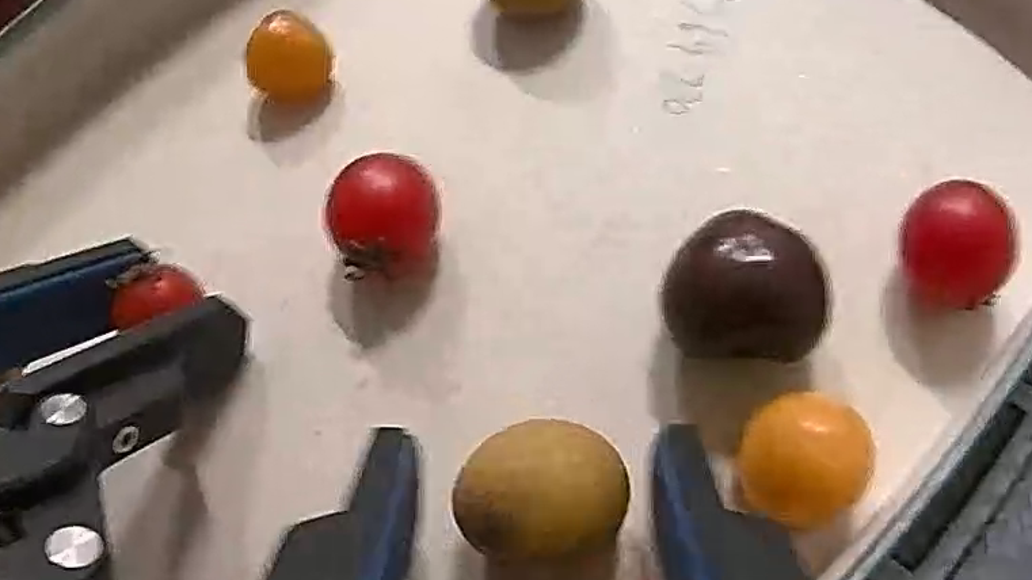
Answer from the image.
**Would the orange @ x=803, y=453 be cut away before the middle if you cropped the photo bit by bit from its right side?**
yes

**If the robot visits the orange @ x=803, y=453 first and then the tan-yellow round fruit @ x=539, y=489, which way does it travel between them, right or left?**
left

